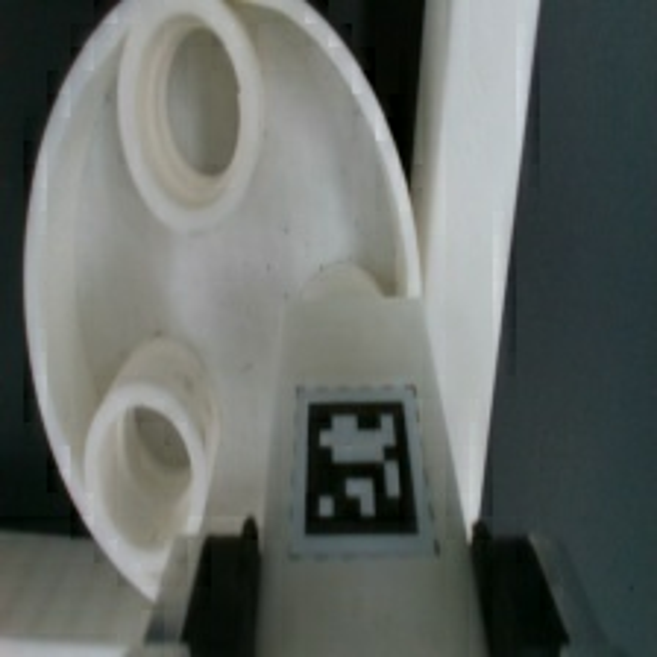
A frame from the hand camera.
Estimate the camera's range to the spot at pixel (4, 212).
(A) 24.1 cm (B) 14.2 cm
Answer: (B)
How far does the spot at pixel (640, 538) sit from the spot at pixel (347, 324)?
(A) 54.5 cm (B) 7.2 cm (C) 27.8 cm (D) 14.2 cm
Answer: (D)
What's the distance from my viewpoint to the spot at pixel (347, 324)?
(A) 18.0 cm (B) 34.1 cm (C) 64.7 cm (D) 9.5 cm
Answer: (D)
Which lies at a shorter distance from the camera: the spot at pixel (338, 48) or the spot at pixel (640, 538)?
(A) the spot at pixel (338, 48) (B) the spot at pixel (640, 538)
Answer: (A)
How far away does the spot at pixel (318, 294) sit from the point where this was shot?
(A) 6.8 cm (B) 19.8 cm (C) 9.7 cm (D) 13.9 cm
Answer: (D)
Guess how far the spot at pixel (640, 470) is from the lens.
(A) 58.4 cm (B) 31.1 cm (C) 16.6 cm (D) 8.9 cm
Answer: (C)
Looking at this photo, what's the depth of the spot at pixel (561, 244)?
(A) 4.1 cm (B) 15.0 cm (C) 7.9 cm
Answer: (B)
